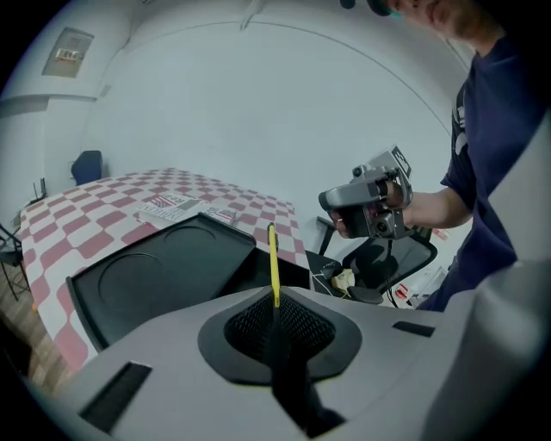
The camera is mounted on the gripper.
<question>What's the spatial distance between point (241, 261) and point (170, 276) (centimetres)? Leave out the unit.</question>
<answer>9.7</answer>
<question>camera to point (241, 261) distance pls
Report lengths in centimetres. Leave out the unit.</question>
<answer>18.5</answer>
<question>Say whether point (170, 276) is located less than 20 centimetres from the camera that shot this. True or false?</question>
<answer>True</answer>
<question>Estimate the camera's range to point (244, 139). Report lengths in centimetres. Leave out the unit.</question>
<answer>76.6</answer>
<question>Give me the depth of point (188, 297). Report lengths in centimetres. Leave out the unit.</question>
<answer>11.0</answer>
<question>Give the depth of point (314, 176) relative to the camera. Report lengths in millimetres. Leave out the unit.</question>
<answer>846</answer>
